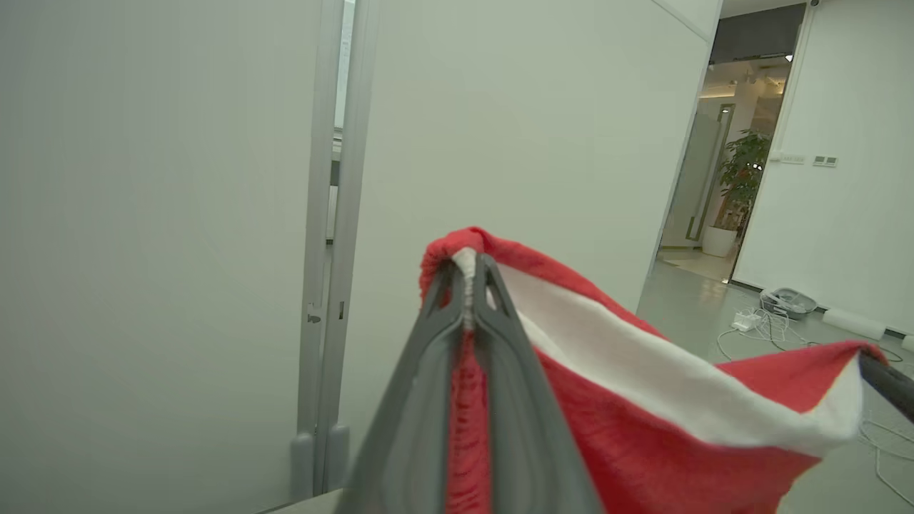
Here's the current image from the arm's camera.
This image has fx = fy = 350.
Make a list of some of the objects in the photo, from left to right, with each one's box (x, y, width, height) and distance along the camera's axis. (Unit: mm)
green potted plant: [703, 129, 68, 128]; 4127 mm
white power strip: [731, 313, 30, 19]; 2310 mm
gray plastic device: [760, 288, 58, 32]; 2543 mm

